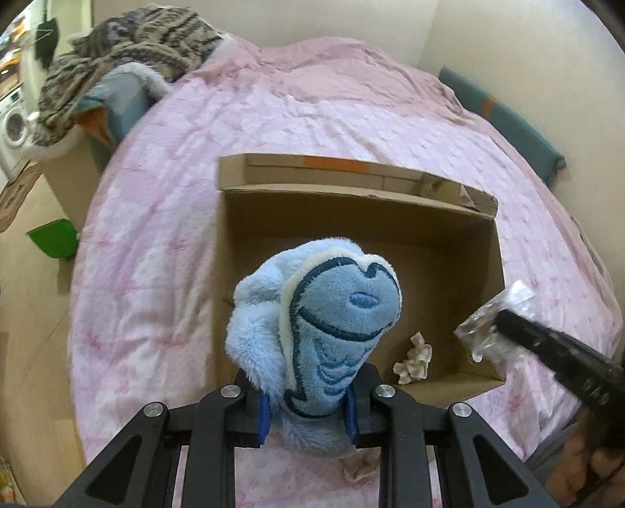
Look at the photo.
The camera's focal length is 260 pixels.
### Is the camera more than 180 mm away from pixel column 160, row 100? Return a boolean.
true

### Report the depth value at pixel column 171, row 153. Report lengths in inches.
15.4 in

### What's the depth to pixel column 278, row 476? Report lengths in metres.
0.185 m

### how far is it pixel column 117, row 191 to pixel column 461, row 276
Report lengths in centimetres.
49.6 cm

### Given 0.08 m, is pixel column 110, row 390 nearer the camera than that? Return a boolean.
false

